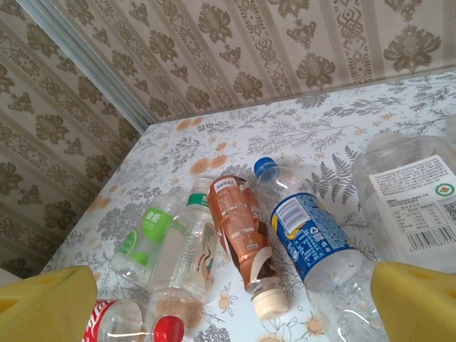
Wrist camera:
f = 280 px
If the camera photo were rotated 360 degrees, which side of the brown-labelled bottle seen at (x=242, y=236) would the green-labelled bottle seen at (x=146, y=239) appear on: left or right?
left
After turning this image a quarter turn counterclockwise, is the blue-labelled bottle seen at (x=306, y=236) above or below the green-labelled bottle seen at (x=146, y=239)?
above
To place a caption next to the blue-labelled bottle seen at (x=306, y=236) outside the gap between the blue-labelled bottle seen at (x=306, y=236) and the gripper, should it sit to the right or left of the blue-labelled bottle seen at (x=306, y=236)?
right
If the true camera distance of the green-labelled bottle seen at (x=146, y=239) were mistakenly recorded as the distance of the blue-labelled bottle seen at (x=306, y=236), would the recorded value for the blue-labelled bottle seen at (x=306, y=236) be too high or too low?
too high
If a flash went off at the camera, which object would its light reach first, the green-labelled bottle seen at (x=146, y=239) or the blue-labelled bottle seen at (x=306, y=236)?
the blue-labelled bottle
